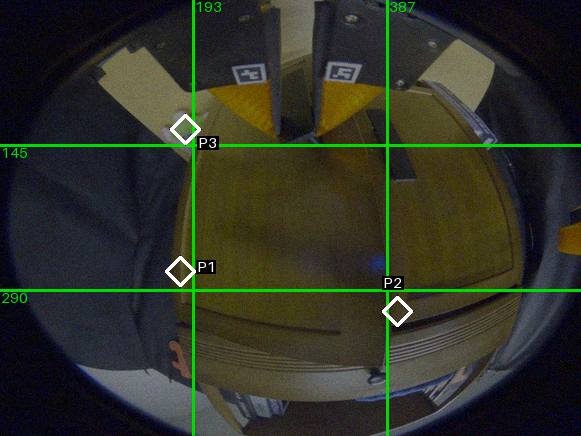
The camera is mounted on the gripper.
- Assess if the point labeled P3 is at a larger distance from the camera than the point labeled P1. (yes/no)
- Yes.
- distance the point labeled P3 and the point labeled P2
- Approximately 65.3 cm.
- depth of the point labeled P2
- Approximately 15.8 cm.
